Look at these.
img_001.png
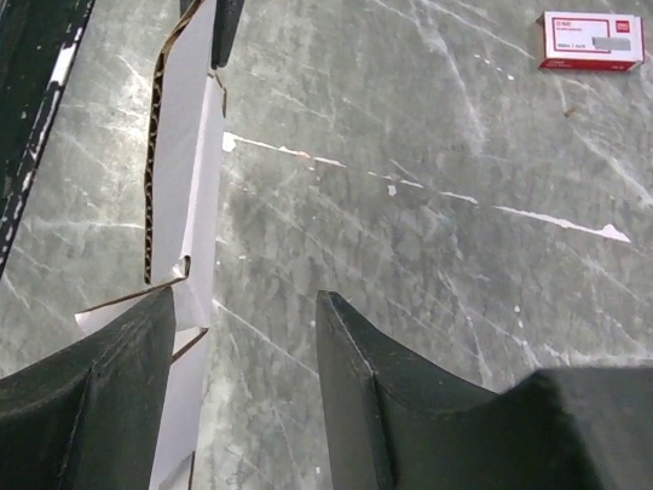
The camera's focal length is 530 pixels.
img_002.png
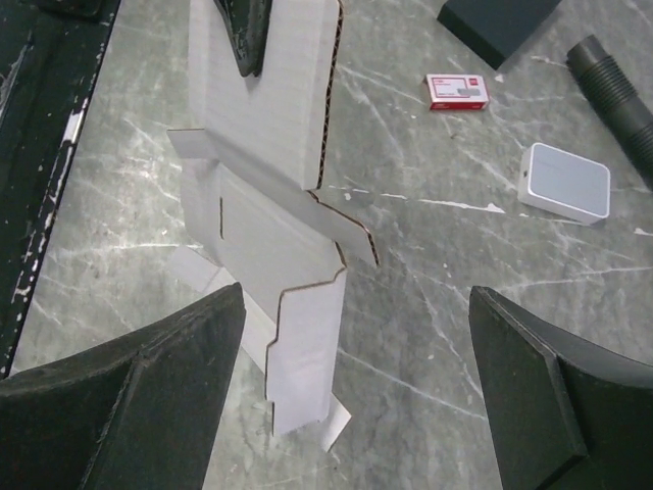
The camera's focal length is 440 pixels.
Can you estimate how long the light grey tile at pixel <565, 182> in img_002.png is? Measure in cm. Around 11.3 centimeters long.
